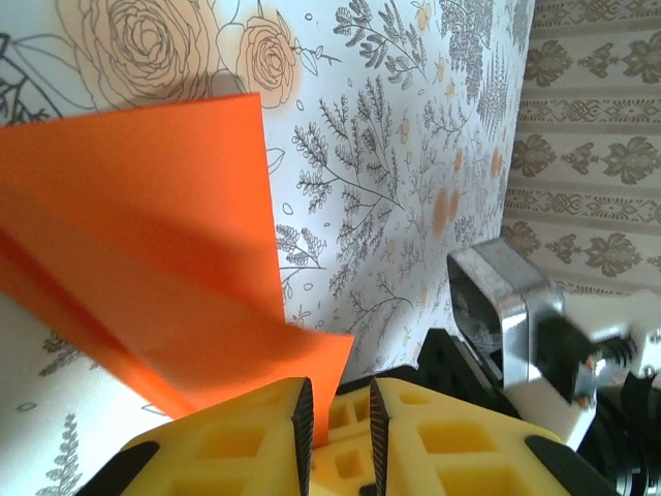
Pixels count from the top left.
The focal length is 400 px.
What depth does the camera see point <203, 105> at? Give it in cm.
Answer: 9.9
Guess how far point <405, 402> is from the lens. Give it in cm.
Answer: 7.7
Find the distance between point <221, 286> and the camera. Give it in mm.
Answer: 116
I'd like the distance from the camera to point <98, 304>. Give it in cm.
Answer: 8.4
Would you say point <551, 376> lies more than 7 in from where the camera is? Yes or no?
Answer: No.
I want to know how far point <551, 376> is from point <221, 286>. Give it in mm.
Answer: 111
